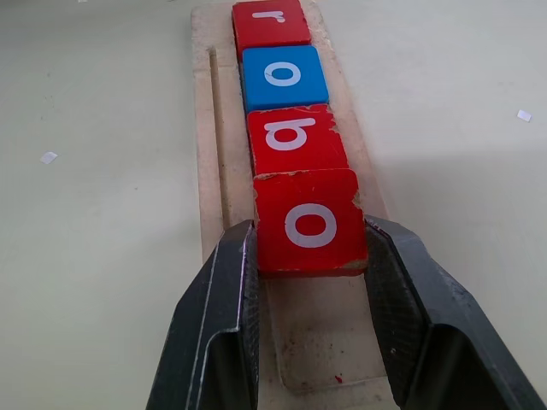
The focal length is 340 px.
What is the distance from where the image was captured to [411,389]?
0.065 meters

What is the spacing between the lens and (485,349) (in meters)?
0.054

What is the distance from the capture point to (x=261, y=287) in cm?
9.9

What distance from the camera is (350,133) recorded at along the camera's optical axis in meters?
0.126

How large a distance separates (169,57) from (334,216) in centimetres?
9.9

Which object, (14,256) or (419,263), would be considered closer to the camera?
(419,263)

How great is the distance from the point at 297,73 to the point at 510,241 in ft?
0.310

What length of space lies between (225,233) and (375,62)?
0.107 meters

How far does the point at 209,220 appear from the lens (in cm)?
10.7

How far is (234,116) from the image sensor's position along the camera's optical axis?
12.7 cm

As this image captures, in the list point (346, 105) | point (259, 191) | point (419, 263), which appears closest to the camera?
point (419, 263)

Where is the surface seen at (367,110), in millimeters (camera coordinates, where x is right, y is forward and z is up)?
(39, 133, 37)

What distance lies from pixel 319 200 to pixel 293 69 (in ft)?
0.205

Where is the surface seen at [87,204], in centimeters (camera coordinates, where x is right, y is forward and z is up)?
(-6.0, 11.1, 0.0)

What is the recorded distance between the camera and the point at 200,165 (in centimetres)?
11.7

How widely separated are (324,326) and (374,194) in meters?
0.048

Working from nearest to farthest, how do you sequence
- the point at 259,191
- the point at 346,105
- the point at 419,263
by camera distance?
the point at 419,263 → the point at 259,191 → the point at 346,105

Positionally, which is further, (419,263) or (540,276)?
(540,276)

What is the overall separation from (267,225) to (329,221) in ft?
0.056

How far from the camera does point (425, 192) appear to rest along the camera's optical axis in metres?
0.116

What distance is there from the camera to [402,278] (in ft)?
0.220

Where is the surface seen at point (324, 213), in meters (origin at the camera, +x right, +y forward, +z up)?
(0.015, 0.093, -0.002)
